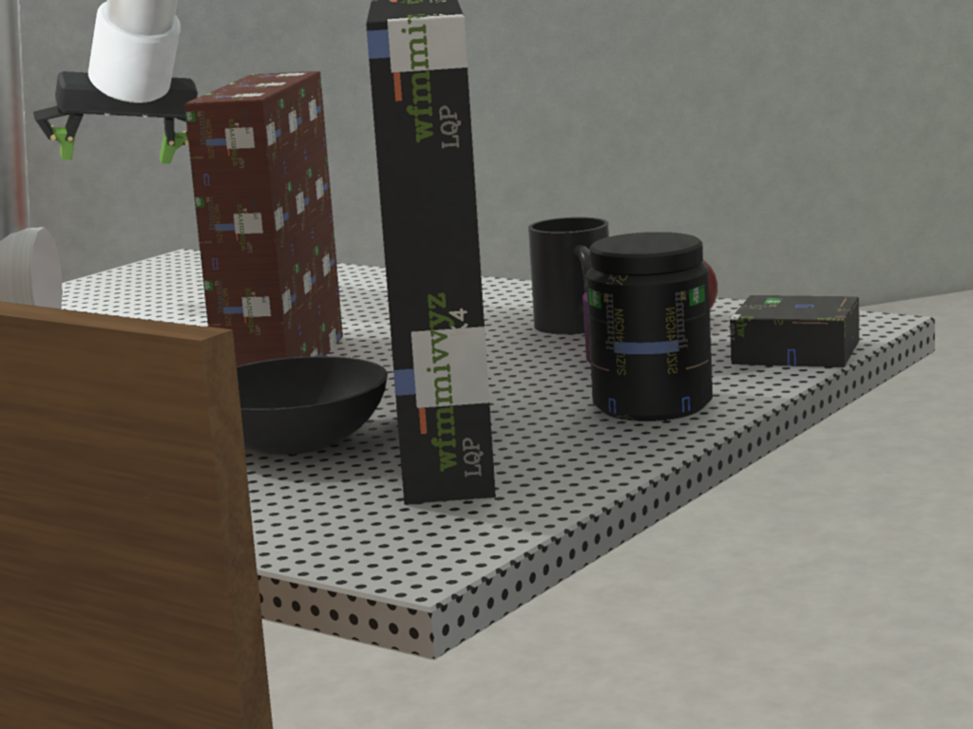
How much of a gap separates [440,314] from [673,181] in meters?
3.995

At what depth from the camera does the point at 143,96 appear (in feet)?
5.399

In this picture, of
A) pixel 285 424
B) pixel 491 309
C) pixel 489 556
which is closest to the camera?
pixel 489 556

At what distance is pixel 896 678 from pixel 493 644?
674 mm

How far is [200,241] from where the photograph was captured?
1.372m

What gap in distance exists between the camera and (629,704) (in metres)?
2.954

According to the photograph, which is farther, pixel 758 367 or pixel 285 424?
pixel 758 367

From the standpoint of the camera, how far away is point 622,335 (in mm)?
1261

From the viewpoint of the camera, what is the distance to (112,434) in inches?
33.71

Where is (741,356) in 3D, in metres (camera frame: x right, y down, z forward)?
(0.188, -0.006, 1.397)

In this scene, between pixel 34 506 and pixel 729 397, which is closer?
pixel 34 506

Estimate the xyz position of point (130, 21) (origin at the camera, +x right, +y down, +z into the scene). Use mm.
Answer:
(-301, -291, 1603)

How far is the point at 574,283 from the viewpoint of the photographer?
1.508 metres

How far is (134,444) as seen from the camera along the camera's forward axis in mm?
849

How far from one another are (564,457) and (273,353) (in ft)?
0.915

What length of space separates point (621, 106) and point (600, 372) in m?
3.738

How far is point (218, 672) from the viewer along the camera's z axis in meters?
0.855

